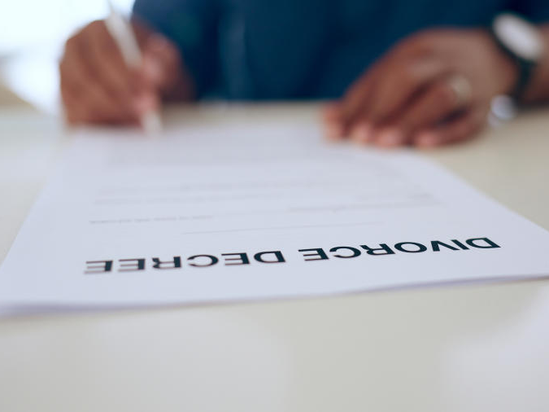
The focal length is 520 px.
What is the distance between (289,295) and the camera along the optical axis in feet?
0.75

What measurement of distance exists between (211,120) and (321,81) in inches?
13.0

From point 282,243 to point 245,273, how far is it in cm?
4

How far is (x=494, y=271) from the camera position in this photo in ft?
0.81

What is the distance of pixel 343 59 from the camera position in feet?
3.22

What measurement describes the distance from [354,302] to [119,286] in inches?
4.1

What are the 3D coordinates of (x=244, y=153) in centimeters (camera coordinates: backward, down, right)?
(-54, -5, -3)

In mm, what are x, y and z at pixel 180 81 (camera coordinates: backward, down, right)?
(-964, -228, -171)

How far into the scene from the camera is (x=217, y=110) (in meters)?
0.87

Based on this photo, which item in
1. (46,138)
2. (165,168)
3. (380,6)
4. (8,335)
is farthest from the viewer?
(380,6)

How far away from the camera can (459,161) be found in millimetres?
498

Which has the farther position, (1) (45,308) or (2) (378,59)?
(2) (378,59)

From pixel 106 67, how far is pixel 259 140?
264mm

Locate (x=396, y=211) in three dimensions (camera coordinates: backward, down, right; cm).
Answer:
(-34, 0, 8)

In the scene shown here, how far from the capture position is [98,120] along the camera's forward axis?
0.70 meters

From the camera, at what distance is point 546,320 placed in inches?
8.3

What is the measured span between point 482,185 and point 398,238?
0.16 metres

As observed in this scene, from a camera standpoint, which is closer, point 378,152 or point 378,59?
point 378,152

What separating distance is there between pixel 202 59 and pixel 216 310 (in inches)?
37.5

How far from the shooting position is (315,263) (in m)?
0.26

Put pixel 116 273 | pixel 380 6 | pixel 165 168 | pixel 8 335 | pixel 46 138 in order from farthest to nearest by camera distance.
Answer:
pixel 380 6, pixel 46 138, pixel 165 168, pixel 116 273, pixel 8 335

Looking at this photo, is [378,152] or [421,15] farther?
[421,15]

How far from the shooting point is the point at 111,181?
1.39ft
